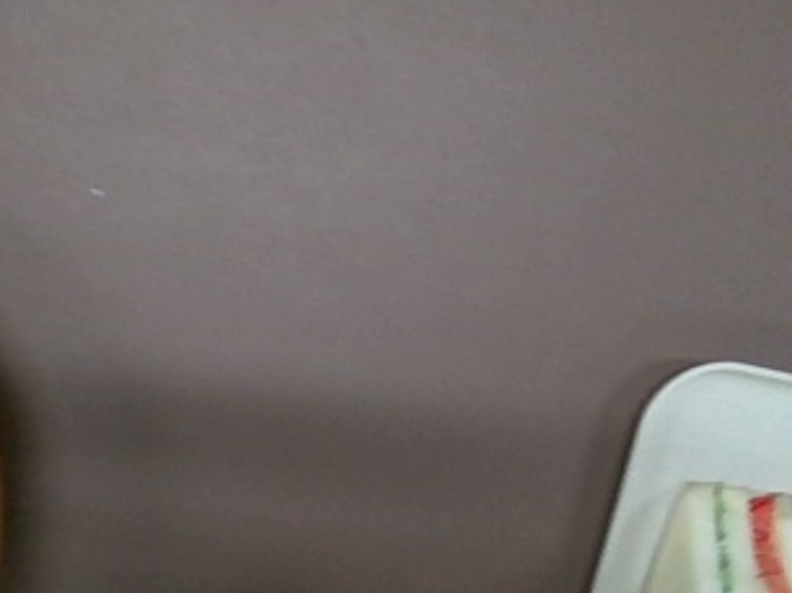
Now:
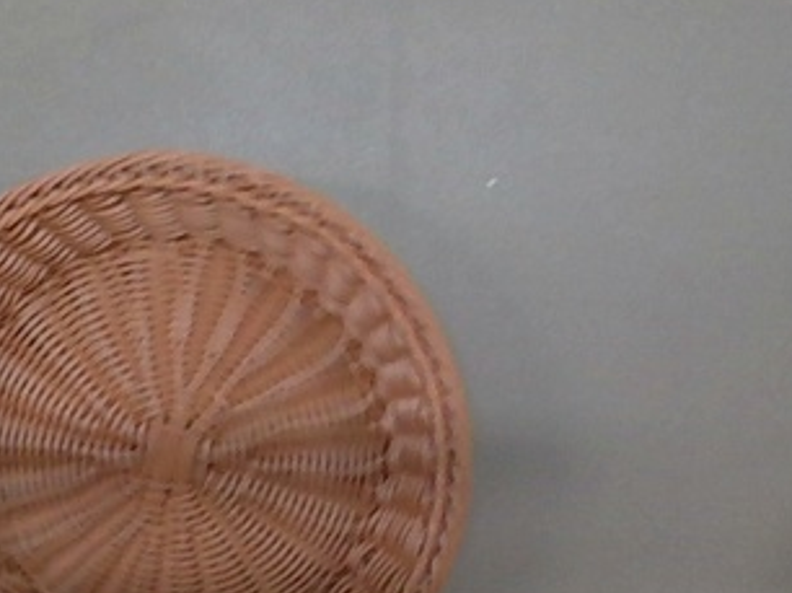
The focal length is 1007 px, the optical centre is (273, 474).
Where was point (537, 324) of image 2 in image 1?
[142, 372]
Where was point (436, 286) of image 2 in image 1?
[22, 308]
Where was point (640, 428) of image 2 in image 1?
[258, 512]
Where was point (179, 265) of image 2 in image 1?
out of view
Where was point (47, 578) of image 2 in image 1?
out of view
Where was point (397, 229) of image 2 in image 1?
out of view
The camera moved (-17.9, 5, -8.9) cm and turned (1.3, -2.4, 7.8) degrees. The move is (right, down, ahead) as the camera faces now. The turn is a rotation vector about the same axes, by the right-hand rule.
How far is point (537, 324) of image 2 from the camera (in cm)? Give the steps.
In image 1: (142, 372)
Lens distortion: small
Without the rotation = (142, 372) rotated by (-1.3, 2.4, -7.8) degrees = (174, 411)
Disparity in x = 174 - 537 = -363 px
Pixels from centre = 174 - 273 = -99 px
Depth = (focal length * move right - pixels from centre * move ahead) / disparity = (1007 * (-17.9) - (-99) * (-8.9)) / (-363) = (-18025.3 - 881.1) / (-363) = -18906.4 / (-363) = 52.1 cm
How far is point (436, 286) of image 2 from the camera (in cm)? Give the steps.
In image 1: (22, 308)
Lens distortion: small
Without the rotation = (22, 308) rotated by (-1.3, 2.4, -7.8) degrees = (49, 365)
Disparity in x = 49 - 436 = -387 px
Pixels from centre = 49 - 273 = -224 px
Depth = (focal length * move right - pixels from centre * move ahead) / disparity = (1007 * (-17.9) - (-224) * (-8.9)) / (-387) = (-18025.3 - 1993.6) / (-387) = -20018.9 / (-387) = 51.7 cm
